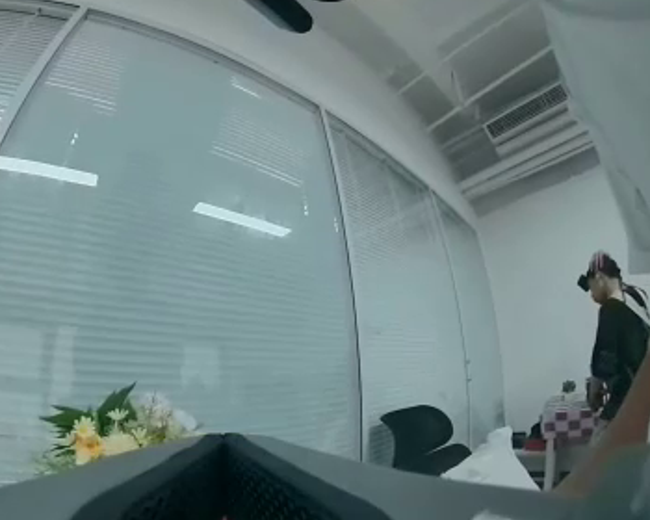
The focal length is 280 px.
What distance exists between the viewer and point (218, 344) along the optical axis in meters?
0.58

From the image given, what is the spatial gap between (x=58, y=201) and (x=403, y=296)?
1.28 metres

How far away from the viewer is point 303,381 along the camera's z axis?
720 mm

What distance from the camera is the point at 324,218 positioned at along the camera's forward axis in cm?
102.6

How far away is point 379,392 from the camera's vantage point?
3.097ft

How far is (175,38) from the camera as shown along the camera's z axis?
84.6cm

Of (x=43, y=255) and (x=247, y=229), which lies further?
(x=247, y=229)

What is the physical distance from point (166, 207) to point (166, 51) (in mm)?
693

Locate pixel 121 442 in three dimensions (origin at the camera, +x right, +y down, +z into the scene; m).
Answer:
(-0.243, 0.234, 0.243)

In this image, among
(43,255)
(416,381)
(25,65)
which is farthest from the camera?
(416,381)

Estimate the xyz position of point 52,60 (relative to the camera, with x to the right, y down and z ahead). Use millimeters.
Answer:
(-706, -631, 478)

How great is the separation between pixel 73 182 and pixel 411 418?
1187mm

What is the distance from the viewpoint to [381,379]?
97.3 centimetres

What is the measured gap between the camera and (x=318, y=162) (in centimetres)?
114.6

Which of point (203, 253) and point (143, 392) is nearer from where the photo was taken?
point (143, 392)

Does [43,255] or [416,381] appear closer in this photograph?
[43,255]

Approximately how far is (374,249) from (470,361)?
1.13m

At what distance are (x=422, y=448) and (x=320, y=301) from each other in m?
0.60

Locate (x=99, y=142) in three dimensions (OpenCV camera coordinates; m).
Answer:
(-0.521, -0.316, 0.519)

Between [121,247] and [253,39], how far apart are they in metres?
1.32

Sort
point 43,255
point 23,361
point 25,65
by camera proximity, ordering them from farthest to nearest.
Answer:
point 25,65 → point 43,255 → point 23,361

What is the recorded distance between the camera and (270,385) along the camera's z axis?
0.64 metres

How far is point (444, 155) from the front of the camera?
3055 mm
